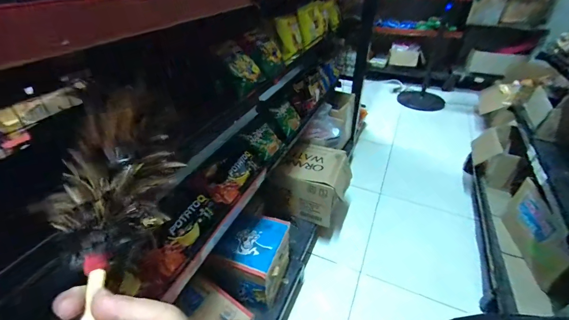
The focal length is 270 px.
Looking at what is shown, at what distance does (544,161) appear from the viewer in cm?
106.8

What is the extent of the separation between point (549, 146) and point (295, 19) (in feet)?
3.794

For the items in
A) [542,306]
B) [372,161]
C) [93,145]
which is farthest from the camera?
[372,161]

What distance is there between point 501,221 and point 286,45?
44.53 inches

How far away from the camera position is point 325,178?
1120 mm

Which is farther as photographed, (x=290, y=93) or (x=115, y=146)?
(x=290, y=93)

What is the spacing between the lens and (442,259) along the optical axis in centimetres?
166.8

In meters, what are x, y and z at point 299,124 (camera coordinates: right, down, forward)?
(0.058, -0.139, 1.066)

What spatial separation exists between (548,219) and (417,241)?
2.940 ft

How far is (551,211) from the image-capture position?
89.4 cm

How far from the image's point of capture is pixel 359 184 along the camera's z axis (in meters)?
2.232

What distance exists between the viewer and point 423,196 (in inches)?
73.67

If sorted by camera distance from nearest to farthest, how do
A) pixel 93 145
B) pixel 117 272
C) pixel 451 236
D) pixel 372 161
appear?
pixel 93 145
pixel 117 272
pixel 451 236
pixel 372 161

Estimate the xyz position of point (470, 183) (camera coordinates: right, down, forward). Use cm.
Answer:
(106.5, 13.5, 155.9)

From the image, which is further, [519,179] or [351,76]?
[351,76]

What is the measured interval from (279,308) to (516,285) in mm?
833

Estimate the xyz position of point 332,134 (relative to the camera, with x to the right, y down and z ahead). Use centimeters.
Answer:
(22.4, -12.0, 126.0)

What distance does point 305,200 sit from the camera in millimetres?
1099

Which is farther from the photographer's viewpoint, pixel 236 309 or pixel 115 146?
pixel 236 309

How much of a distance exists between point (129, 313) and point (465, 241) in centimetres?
177.6

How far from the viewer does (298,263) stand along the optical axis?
1.016 metres

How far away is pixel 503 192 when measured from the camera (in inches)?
51.79

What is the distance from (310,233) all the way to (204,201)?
2.015 feet
